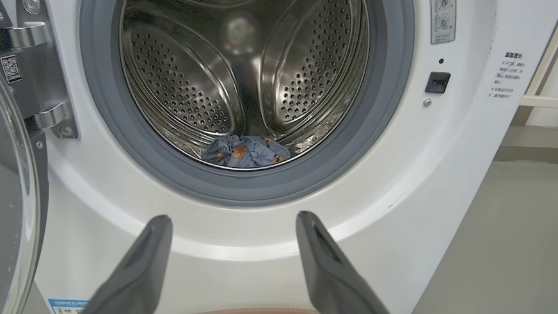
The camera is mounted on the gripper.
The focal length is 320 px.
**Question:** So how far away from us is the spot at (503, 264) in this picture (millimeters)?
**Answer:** 788 millimeters, roughly.

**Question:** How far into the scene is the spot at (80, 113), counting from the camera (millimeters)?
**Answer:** 313 millimeters or so.

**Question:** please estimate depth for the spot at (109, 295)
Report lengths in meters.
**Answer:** It's about 0.068 meters away.

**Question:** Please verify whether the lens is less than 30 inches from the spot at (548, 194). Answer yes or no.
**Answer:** No.

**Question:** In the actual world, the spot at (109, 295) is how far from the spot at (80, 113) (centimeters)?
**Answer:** My estimate is 30.9 centimeters.

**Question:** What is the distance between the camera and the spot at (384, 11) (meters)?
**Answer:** It's roughly 0.317 meters from the lens.

